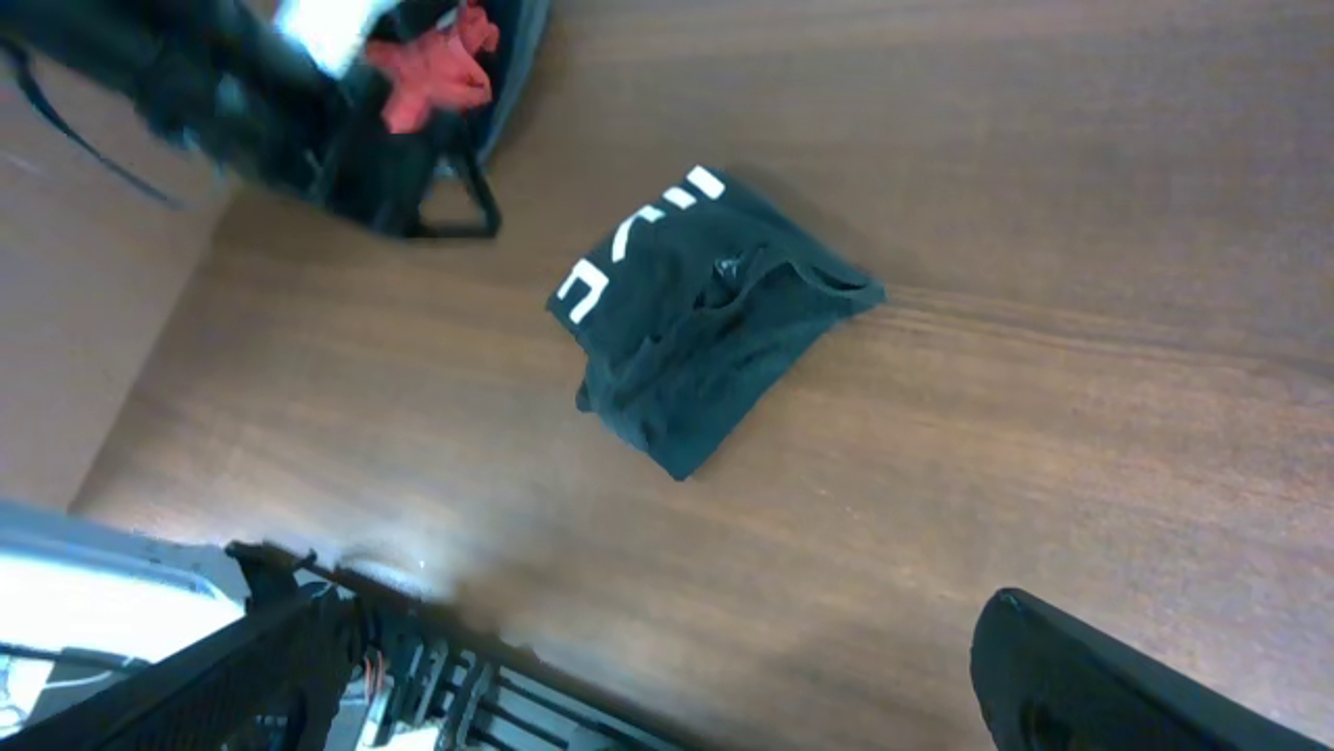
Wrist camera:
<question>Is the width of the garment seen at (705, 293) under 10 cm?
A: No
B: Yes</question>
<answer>A: No</answer>
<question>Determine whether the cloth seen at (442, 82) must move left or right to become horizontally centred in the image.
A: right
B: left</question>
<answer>A: right</answer>
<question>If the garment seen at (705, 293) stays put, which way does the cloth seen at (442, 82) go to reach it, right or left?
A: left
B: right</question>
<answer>B: right</answer>
